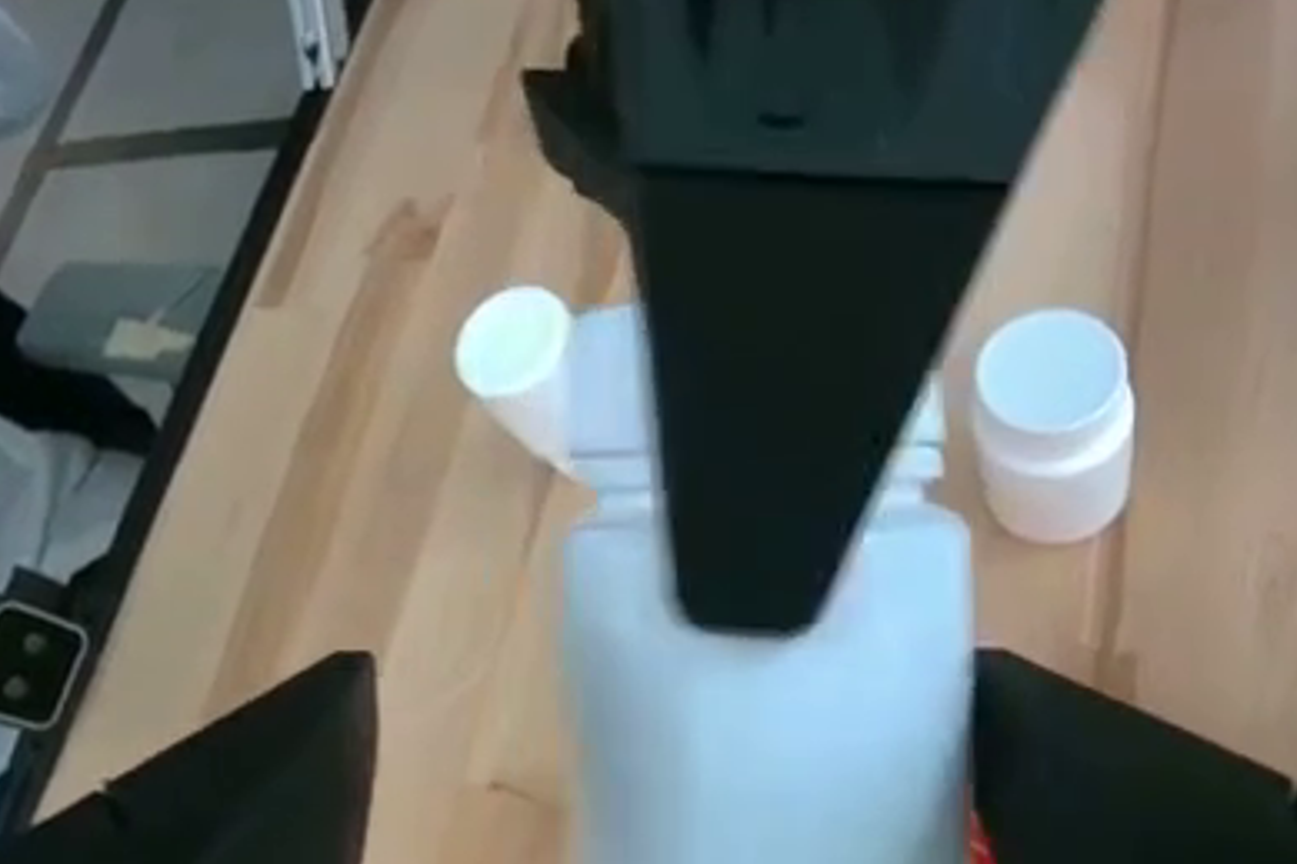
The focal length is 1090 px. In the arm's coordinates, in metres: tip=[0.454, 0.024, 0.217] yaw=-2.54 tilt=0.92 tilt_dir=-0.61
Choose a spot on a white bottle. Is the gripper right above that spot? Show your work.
White bottle: at (771, 802)
Where the gripper would land: (700, 706)
Gap right in the image ≈ 0.011 m
Gap up in the image ≈ -0.014 m
Image right, in the arm's axes = (cos(yaw), sin(yaw)) = (cos(-2.54), sin(-2.54)) = (-0.824, -0.566)
Image up, in the arm's axes = (-sin(yaw), cos(yaw)) = (0.566, -0.824)
Move = gap right × image right + gap up × image up = 0.011 × (-0.824, -0.566) + (-0.014) × (0.566, -0.824) = (-0.017, 0.005) m
New position = tip + move = (0.454, 0.024) + (-0.017, 0.005) = (0.437, 0.029) m
Distance to move = √((-0.017)² + 0.005²) = 0.018 m
Lined up (within 0.02 m)? 0.018 < 0.02, so yes
